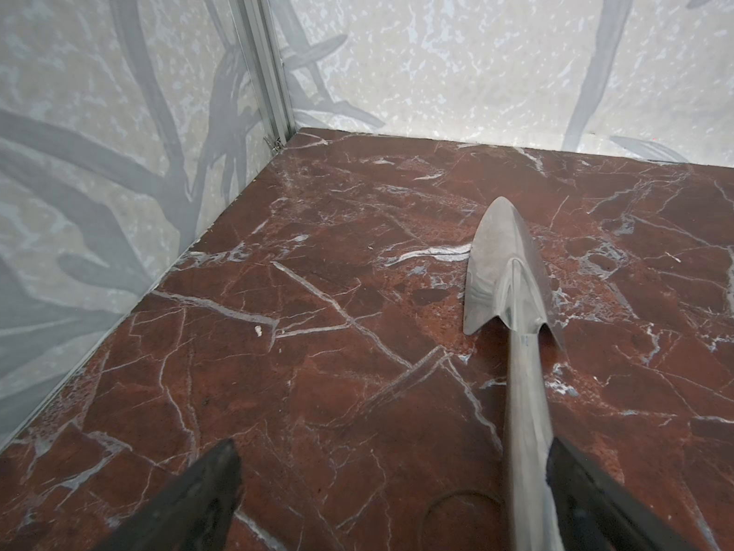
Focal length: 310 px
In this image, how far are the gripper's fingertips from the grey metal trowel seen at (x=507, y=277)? 145 mm.
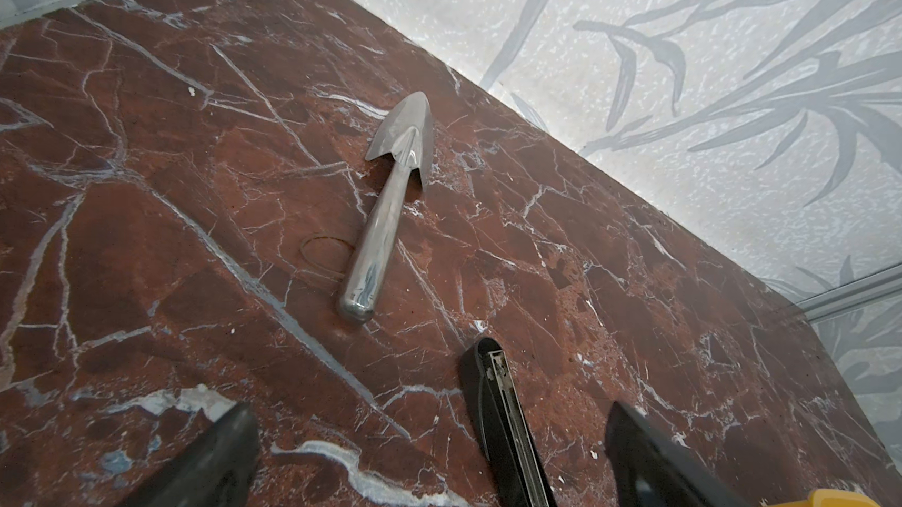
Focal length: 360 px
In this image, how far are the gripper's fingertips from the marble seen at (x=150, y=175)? 231 mm.
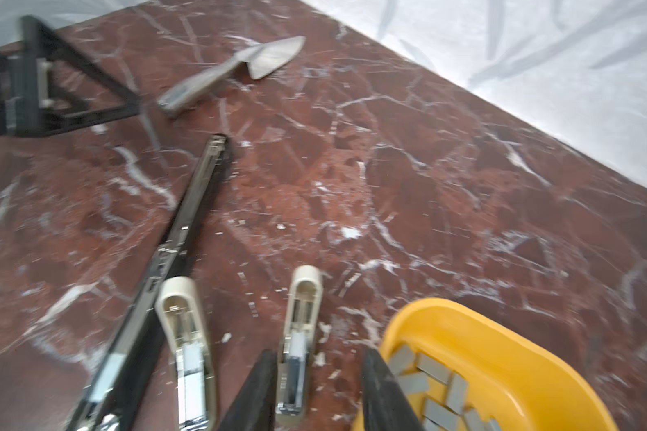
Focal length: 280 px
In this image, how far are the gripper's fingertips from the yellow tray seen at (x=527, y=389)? 239 mm.
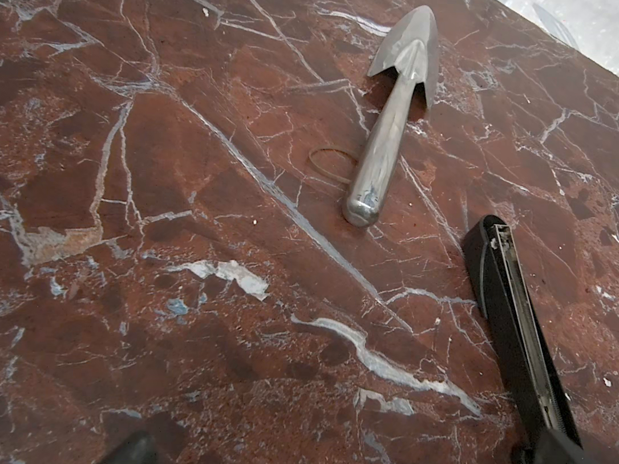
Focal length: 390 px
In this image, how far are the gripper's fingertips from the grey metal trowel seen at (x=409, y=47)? 322 mm.
